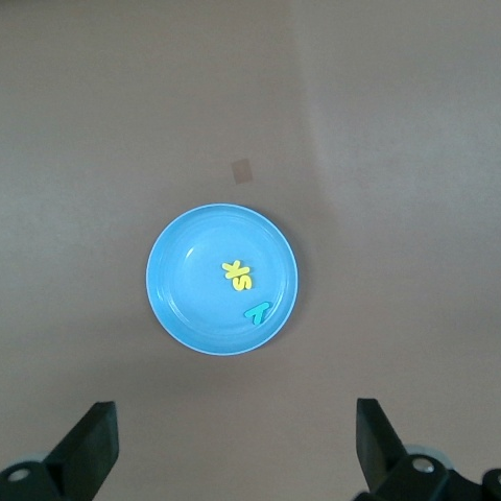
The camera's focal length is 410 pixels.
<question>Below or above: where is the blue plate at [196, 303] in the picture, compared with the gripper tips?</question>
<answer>The blue plate at [196, 303] appears above the gripper tips in the picture.</answer>
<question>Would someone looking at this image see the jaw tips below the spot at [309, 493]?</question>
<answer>No.</answer>
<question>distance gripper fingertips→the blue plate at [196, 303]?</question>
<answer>39.2 centimetres from the fingertips.</answer>
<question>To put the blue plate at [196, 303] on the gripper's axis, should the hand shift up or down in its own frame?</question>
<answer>It's down.</answer>
